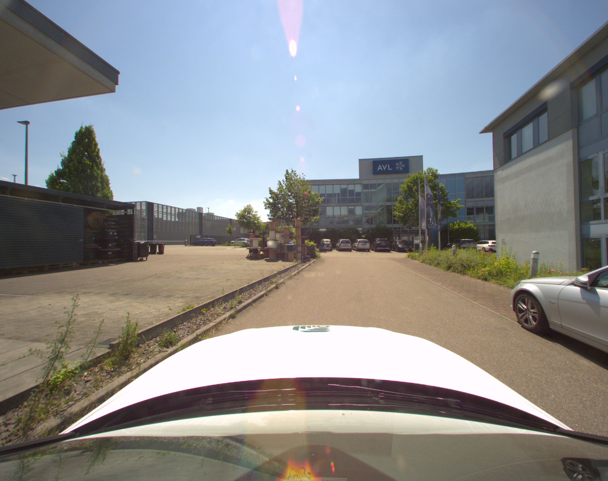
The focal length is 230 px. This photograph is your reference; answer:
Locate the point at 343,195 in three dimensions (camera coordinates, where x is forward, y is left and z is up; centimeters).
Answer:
(4464, -690, 852)

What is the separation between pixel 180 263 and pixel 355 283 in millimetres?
10734

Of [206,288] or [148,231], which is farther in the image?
[148,231]

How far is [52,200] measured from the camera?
1069cm

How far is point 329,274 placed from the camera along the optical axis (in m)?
10.2

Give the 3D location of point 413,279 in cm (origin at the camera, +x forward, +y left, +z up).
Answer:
(868, -402, -150)

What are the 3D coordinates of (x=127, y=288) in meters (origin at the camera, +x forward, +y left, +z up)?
(6.65, 5.28, -1.42)

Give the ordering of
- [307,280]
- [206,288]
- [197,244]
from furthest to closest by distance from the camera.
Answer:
1. [197,244]
2. [307,280]
3. [206,288]

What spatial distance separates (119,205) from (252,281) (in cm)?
1143

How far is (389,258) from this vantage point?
18292mm

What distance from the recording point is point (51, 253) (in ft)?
33.6

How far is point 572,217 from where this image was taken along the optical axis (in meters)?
9.89

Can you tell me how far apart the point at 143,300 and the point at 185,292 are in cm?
99

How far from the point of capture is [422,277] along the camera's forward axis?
29.1ft

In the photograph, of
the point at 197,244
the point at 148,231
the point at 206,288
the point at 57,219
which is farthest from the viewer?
the point at 148,231

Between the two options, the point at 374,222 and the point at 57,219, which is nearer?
the point at 57,219

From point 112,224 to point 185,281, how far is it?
9.65 meters

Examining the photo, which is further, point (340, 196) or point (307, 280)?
point (340, 196)

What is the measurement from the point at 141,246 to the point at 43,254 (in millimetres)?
4611

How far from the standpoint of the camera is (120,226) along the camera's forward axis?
1431cm

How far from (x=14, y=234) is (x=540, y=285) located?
16.4 metres

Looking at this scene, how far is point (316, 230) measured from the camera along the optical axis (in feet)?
113

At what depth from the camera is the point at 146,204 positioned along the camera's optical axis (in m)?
47.1
